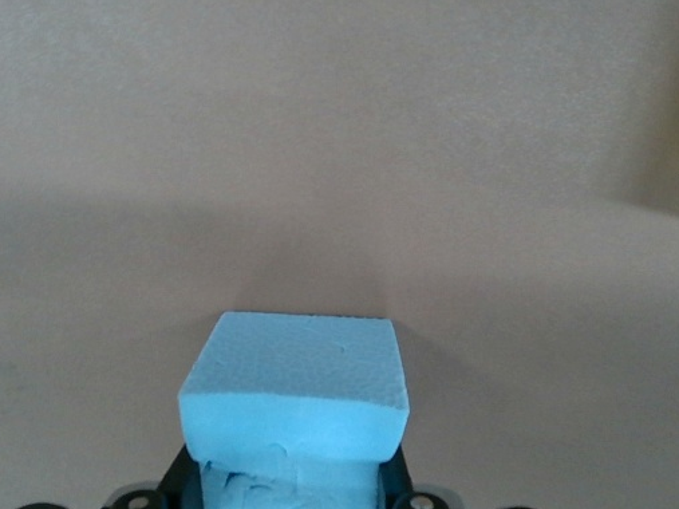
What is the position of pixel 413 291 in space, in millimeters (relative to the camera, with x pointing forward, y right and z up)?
(183, 26, -13)

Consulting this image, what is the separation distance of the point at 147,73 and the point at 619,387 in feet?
0.65

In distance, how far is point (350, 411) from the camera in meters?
0.13

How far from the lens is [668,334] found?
0.612 feet

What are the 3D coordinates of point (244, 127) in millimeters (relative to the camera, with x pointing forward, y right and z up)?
(174, -32, 42)

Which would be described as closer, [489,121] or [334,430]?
[334,430]

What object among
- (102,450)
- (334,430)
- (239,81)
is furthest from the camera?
(102,450)

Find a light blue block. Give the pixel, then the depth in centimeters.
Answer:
(296,398), 12.5 centimeters

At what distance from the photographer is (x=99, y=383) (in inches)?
7.40

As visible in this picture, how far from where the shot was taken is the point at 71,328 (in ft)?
0.61

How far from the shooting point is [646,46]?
0.17 meters

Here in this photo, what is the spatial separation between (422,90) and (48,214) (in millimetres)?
135

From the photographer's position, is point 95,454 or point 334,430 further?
point 95,454

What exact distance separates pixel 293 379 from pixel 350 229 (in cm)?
6.4

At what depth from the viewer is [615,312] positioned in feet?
0.61

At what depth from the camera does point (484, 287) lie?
183 millimetres

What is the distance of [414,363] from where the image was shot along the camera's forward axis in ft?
0.61

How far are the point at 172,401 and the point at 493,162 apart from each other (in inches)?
5.61
